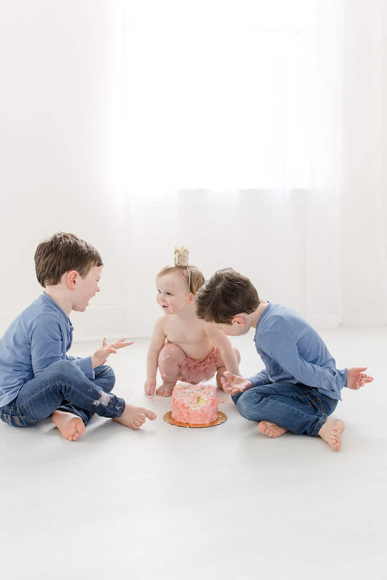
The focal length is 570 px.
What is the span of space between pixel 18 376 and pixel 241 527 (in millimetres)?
752

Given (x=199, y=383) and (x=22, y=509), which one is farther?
(x=199, y=383)

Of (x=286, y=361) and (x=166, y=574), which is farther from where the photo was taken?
(x=286, y=361)

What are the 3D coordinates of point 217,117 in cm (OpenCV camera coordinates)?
(12, -82, 270)

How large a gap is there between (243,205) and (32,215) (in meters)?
1.02

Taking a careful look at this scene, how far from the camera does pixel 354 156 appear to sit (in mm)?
2998

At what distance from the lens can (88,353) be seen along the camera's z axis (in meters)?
2.41

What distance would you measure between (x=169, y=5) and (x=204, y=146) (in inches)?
25.0

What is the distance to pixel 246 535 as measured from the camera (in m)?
1.00

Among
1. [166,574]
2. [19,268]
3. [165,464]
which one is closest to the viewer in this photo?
[166,574]

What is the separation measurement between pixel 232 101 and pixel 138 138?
19.9 inches

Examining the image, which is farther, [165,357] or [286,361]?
[165,357]

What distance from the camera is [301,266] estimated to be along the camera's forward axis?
2.95 m

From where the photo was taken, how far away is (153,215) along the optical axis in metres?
2.62

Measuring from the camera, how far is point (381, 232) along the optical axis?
2.99 m

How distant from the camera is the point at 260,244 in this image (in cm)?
288

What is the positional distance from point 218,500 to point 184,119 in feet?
6.39

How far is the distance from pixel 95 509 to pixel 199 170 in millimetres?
1919

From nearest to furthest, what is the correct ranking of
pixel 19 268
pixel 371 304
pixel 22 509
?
pixel 22 509 → pixel 19 268 → pixel 371 304

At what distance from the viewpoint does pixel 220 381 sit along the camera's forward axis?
1.93 meters

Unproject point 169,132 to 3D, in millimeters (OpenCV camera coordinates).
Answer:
(-112, -724, 2612)

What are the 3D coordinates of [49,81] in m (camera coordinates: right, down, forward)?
(-0.64, -0.93, 2.52)

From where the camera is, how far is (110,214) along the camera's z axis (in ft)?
8.76
